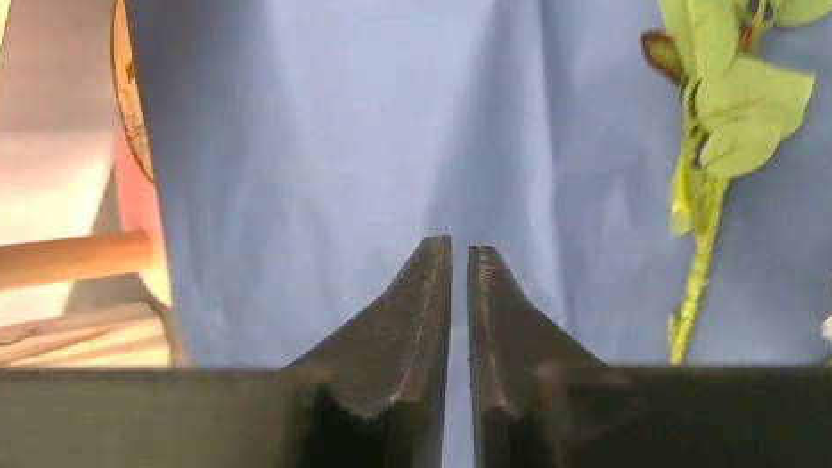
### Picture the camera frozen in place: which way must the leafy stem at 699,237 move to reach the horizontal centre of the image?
Left.

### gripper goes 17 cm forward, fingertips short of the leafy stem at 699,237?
No.

